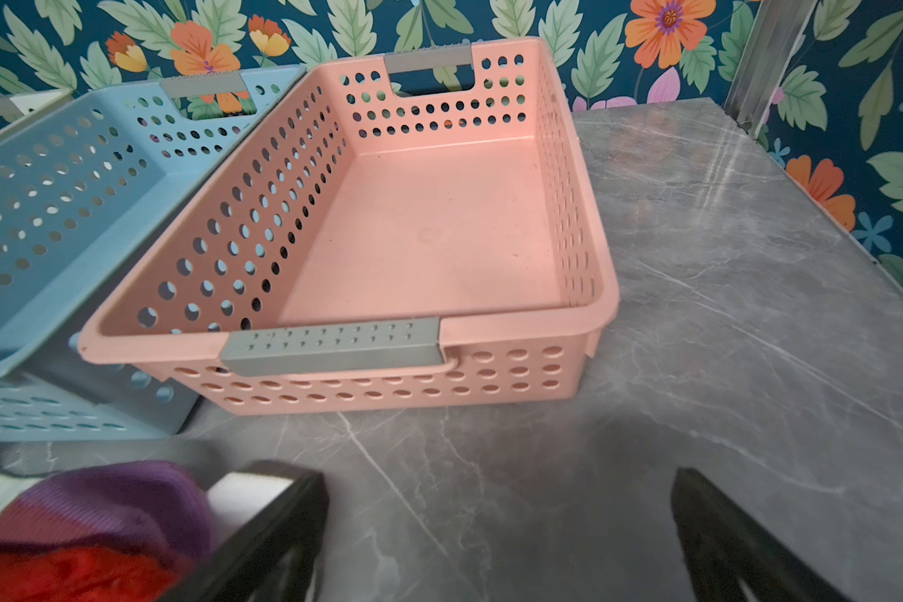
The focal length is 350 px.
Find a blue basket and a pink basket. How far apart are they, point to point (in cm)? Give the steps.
Blue basket: at (81, 185), depth ≈ 30.9 cm
Pink basket: at (394, 229), depth ≈ 29.3 cm
Difference in the image plane ≈ 28.2 cm
Depth difference = 30.9 − 29.3 = 1.6 cm
Total distance = √(difference in the image plane² + depth difference²) = √(28.2² + 1.6²) = 28.2 cm
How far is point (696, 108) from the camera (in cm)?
39.7
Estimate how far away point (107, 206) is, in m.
0.33
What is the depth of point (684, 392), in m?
0.19
